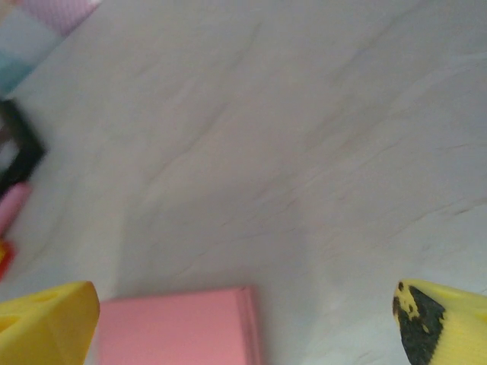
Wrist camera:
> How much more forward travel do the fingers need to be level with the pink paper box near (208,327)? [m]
0.126 m ahead.
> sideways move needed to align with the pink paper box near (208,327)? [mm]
Approximately 32 mm to the left.
